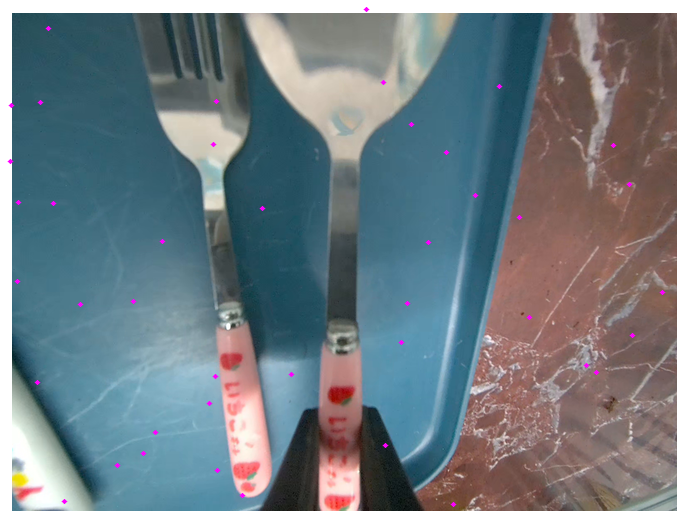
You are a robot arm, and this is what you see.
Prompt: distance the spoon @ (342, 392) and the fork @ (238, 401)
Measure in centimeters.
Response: approx. 4.6cm

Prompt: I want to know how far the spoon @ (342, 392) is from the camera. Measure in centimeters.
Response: approx. 7.4cm

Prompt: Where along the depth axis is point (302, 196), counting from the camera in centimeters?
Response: approx. 9.1cm

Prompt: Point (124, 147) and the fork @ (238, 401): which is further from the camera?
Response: the fork @ (238, 401)

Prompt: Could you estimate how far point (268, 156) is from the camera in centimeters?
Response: approx. 8.5cm

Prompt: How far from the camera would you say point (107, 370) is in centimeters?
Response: approx. 9.3cm

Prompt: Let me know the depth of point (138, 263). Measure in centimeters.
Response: approx. 8.4cm

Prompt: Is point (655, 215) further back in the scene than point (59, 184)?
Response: yes

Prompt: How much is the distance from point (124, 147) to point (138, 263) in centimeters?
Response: approx. 3.1cm

